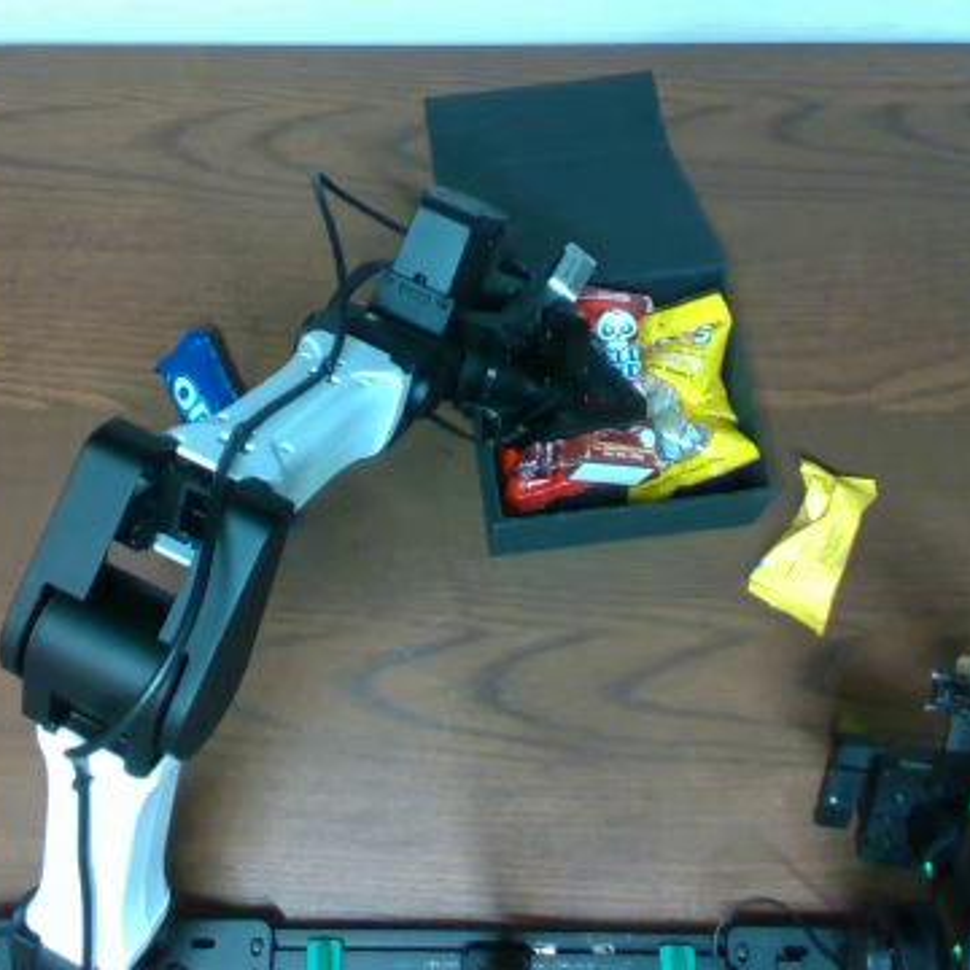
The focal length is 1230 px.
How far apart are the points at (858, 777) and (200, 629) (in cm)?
41.4
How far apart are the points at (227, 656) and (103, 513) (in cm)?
8.0
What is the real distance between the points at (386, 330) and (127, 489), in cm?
23.3
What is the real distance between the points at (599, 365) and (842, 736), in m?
0.286
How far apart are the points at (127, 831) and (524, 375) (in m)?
0.372
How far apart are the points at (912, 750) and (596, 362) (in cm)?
31.4
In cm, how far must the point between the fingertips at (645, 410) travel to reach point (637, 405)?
1.2
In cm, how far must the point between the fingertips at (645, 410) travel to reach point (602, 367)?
5.1
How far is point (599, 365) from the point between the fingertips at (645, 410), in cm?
5.4
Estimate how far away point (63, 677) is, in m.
0.522
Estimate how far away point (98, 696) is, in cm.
51.9
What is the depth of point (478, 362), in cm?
78.1
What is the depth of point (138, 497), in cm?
54.9
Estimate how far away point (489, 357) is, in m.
0.783
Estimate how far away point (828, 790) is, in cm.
72.0
